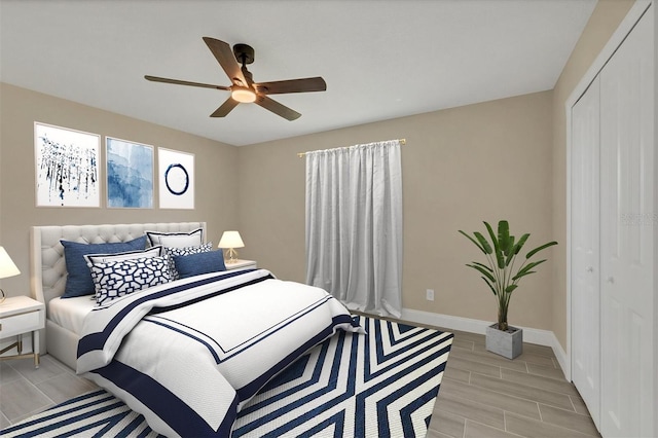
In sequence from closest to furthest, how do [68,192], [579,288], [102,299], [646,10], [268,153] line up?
[646,10]
[579,288]
[102,299]
[68,192]
[268,153]

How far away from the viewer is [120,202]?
3596 millimetres

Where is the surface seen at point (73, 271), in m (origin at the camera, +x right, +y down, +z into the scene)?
(-2.49, 0.52, 2.86)

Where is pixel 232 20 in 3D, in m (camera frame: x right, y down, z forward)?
(-0.62, -1.28, 1.89)

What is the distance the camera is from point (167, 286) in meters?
2.53

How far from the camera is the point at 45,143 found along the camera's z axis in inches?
117

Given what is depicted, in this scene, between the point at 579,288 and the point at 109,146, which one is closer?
the point at 579,288

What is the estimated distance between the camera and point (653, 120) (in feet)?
3.81

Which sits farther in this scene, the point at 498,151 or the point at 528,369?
the point at 498,151

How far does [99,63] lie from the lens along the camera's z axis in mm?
2381

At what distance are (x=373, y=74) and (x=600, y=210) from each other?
76.0 inches

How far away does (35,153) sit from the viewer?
114 inches

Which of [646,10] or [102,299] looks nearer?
[646,10]

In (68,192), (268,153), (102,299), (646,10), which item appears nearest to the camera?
(646,10)

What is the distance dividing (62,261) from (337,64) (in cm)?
331

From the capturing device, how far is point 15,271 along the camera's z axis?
2.41m

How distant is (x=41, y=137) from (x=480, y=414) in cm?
453

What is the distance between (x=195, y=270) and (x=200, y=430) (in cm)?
201

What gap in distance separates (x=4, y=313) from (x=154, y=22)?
8.28 ft

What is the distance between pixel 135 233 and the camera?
11.8 ft

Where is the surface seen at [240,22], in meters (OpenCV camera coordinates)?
(-0.58, -1.28, 1.91)

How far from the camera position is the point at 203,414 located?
1.50 metres

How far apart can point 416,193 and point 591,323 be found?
82.7 inches
